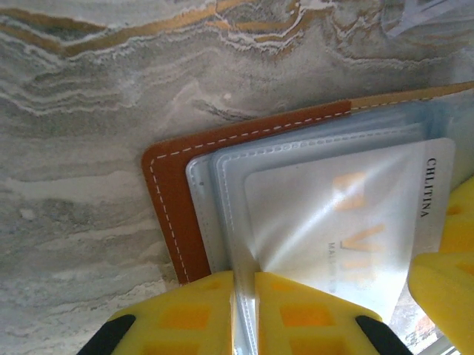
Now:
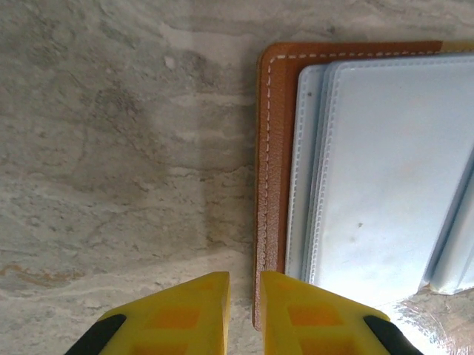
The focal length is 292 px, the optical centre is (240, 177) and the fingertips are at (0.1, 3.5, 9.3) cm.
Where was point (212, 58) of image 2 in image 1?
[80, 200]
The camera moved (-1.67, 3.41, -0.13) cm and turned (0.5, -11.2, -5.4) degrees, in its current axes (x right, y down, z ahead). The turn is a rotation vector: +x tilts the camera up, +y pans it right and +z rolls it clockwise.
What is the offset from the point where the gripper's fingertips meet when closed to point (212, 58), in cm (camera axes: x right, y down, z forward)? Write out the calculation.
Match in image 1: (80, 200)
Lens distortion: small
Corrected for the turn = (80, 200) rotated by (-0.5, 11.2, 5.4) degrees = (146, 189)
Disparity in y = 189 - 58 = 131 px
Pixels from centre = 189 - 177 = 12 px
Depth = (focal length * move down - pixels from centre * move ahead) / disparity = (292 * 3.41 - 12 * (-0.13)) / 131 = (995.72 - (-1.56)) / 131 = 997.28 / 131 = 7.6 cm
Right of the camera = (x - centre x) * depth / focal length = (212 - 240) * 7.6 / 292 = -0.7 cm
Down from the camera = (y - centre y) * depth / focal length = (58 - 177) * 7.6 / 292 = -3.1 cm
From the fingertips = (right, down, depth) - fingertips = (-0.7, -3.1, 7.6) - (0.1, 3.5, 9.3) = (-0.8, -6.6, -1.7) cm
Between the fingers? no
